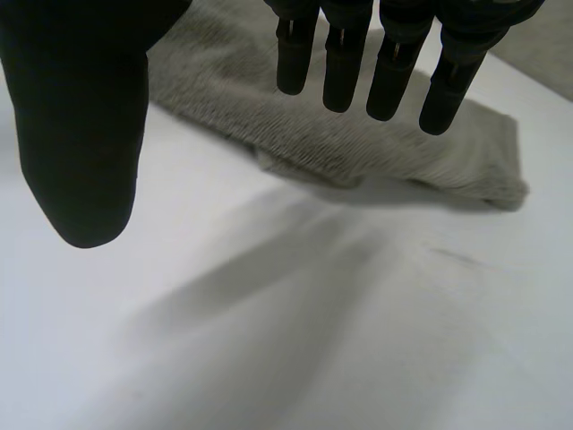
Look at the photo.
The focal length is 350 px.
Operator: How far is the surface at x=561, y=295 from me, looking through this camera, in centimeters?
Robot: approximately 26.1 cm
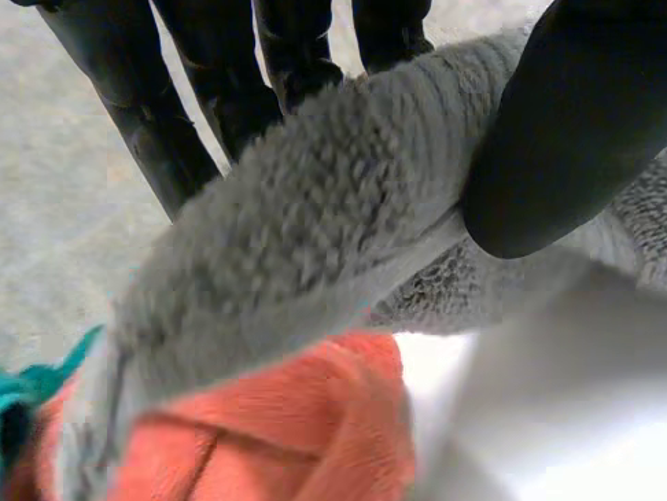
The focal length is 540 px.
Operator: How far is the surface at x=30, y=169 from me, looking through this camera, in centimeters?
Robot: approximately 56.9 cm
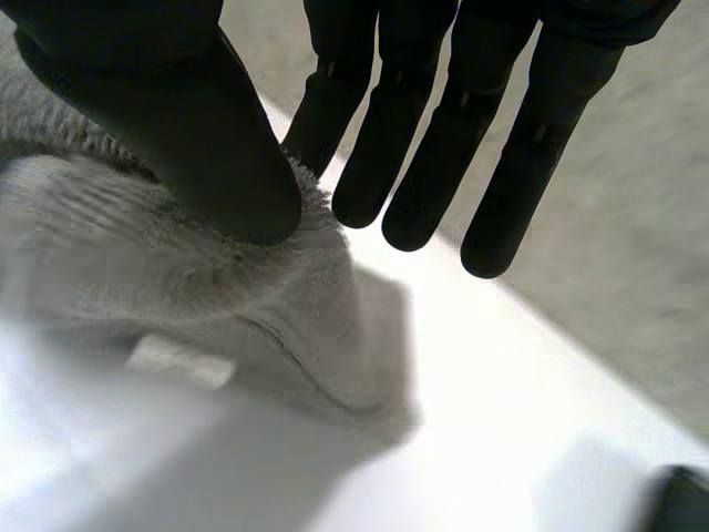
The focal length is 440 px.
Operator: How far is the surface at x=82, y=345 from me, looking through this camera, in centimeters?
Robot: approximately 21.3 cm
